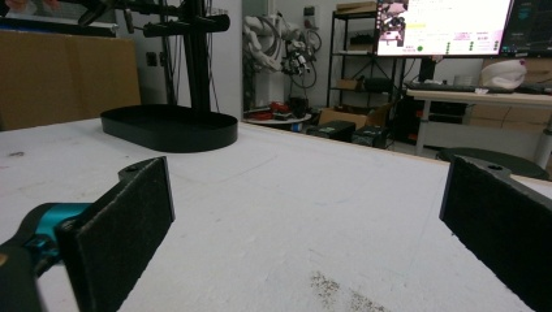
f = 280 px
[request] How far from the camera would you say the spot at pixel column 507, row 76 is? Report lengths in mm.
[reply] 1342 mm
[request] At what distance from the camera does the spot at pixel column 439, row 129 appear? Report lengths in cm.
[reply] 164.1 cm
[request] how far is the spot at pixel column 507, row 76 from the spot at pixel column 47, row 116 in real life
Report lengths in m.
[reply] 2.077 m
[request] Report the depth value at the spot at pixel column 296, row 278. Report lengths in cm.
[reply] 17.8 cm
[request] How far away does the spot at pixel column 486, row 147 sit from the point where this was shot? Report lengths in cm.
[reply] 152.5 cm
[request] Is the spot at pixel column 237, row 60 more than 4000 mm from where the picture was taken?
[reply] No
